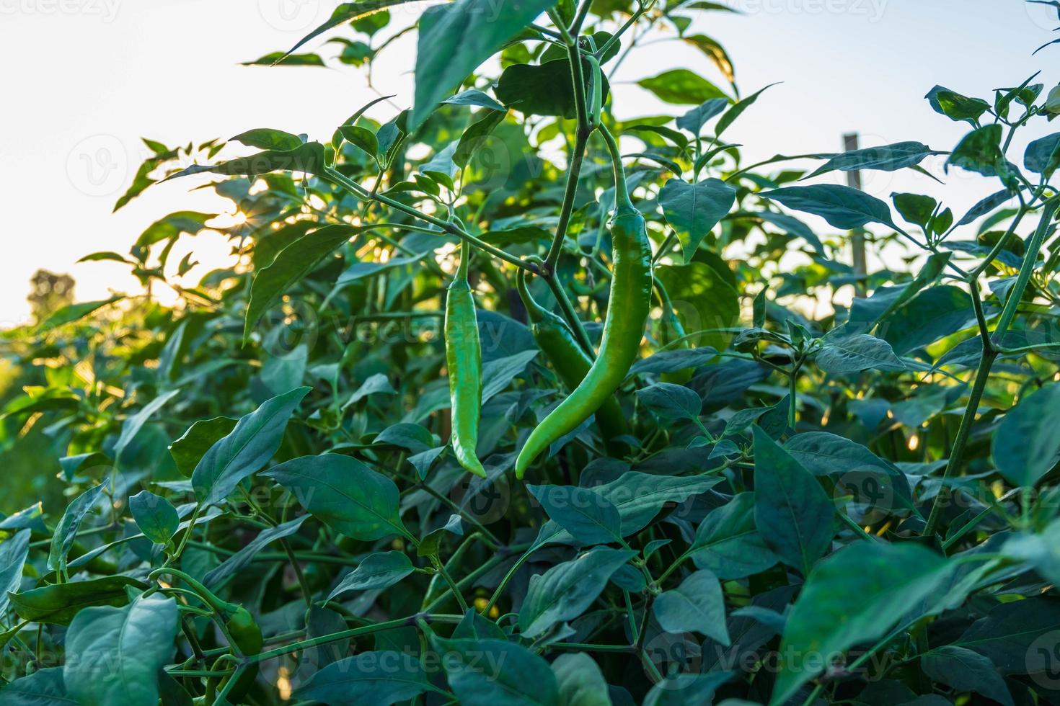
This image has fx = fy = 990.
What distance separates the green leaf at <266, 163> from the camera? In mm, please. 397 mm
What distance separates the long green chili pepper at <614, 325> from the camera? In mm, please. 412 mm
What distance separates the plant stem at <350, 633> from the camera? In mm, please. 395 mm
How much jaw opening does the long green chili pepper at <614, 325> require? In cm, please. 1.7 cm
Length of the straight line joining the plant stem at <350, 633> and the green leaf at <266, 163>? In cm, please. 19.2 cm
